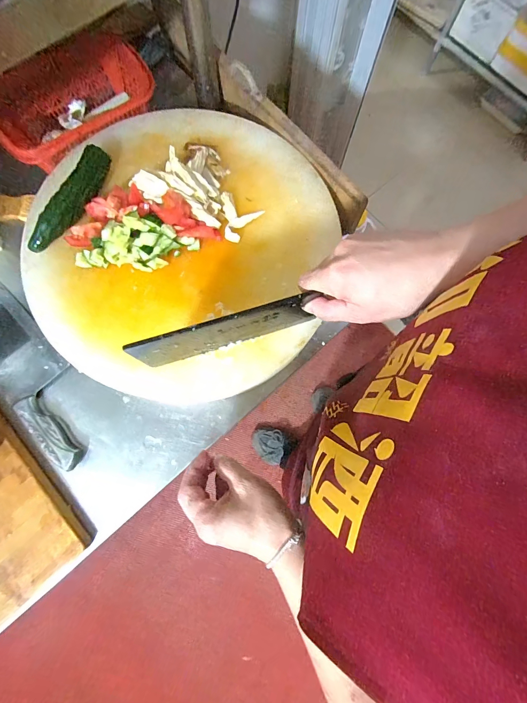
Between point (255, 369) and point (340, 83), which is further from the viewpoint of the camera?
point (340, 83)

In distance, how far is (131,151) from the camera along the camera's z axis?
1.492 feet

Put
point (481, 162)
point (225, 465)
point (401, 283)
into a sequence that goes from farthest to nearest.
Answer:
point (481, 162) → point (225, 465) → point (401, 283)

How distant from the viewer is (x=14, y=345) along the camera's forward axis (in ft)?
1.49

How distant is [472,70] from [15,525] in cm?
218.4

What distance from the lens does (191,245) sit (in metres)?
0.42

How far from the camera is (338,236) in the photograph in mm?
428

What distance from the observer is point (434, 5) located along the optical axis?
1346 mm

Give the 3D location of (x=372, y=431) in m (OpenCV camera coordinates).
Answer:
(0.064, 0.047, 0.193)

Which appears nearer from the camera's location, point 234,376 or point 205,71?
point 234,376

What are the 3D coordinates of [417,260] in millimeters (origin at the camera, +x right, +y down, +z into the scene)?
(116, -69, 246)

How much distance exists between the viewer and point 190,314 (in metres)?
0.41

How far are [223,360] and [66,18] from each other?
392 mm

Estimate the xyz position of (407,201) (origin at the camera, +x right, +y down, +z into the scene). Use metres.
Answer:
(0.775, -0.810, 1.764)

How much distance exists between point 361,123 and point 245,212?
1.57m

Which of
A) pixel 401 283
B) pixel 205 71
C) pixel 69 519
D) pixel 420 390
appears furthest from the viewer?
pixel 205 71

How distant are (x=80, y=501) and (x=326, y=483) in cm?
36.3

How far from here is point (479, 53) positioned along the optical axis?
4.622 ft

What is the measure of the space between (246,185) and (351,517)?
16.75 inches

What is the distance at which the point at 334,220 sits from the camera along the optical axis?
1.437ft

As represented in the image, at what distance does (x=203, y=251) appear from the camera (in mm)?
425

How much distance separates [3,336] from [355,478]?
0.51 metres

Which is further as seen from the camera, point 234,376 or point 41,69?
point 41,69
